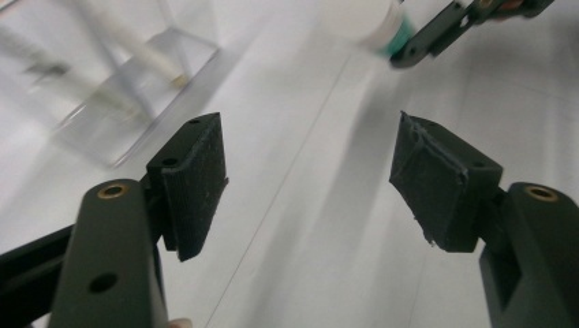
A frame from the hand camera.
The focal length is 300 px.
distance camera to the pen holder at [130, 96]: 17.6 centimeters
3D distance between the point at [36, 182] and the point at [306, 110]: 17.9 centimeters
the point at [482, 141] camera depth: 20.3 centimeters
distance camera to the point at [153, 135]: 19.9 centimeters
